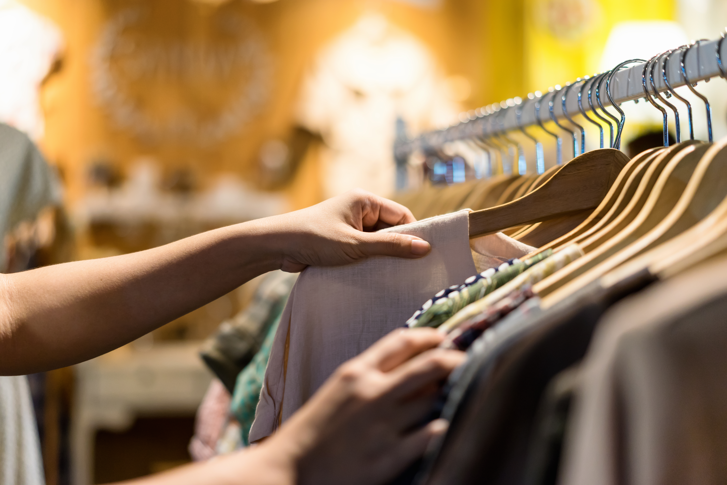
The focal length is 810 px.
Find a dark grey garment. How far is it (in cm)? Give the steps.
Position in the image: (246, 329)
Edges: (214, 373), (288, 272)
Size in the image = √((288 − 214)² + (373 − 272)²) = 125 px
True size ≈ 19.9 cm
Distance from the camera = focal length × true size ÷ size in the image = 810 × 19.9 ÷ 125 = 129.0 cm
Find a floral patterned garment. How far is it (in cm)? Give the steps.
Position in the image: (515, 285)
Edges: (439, 330), (580, 248)
Size in the image = √((580 − 439)² + (330 − 248)²) = 163 px
True size ≈ 15.5 cm
Distance from the camera = focal length × true size ÷ size in the image = 810 × 15.5 ÷ 163 = 77.0 cm
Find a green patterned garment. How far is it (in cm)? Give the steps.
Position in the image: (253, 381)
Edges: (243, 443), (286, 297)
Size in the image = √((286 − 243)² + (443 − 297)²) = 152 px
True size ≈ 21.6 cm
Distance from the camera = focal length × true size ÷ size in the image = 810 × 21.6 ÷ 152 = 115.1 cm
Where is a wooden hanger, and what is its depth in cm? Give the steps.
Position in the image: (663, 212)
Edges: (554, 298), (725, 155)
Size in the image = √((725 − 554)² + (298 − 155)²) = 223 px
True size ≈ 21.6 cm
Distance from the camera = focal length × true size ÷ size in the image = 810 × 21.6 ÷ 223 = 78.5 cm
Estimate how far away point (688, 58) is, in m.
0.866
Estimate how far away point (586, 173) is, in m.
0.914
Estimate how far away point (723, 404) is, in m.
0.728
